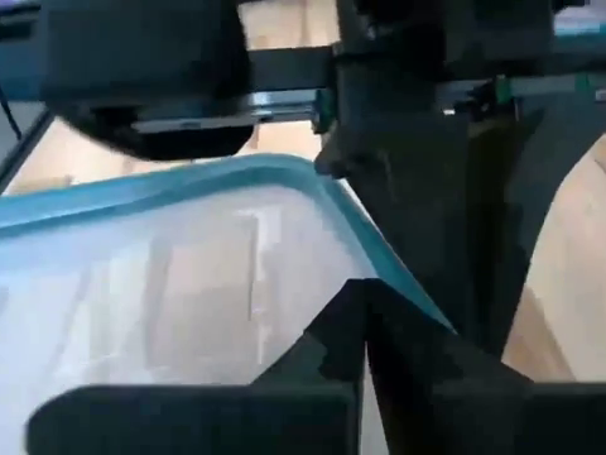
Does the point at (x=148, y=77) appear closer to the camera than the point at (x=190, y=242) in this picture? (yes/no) yes
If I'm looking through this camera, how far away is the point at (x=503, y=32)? 0.082 m
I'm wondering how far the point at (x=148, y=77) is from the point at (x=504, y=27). 0.071 m
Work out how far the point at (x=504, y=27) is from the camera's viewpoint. 0.082 m
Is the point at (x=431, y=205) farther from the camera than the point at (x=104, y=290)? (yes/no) no
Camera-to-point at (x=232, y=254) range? 0.199 m
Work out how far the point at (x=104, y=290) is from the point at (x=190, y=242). 0.044 m
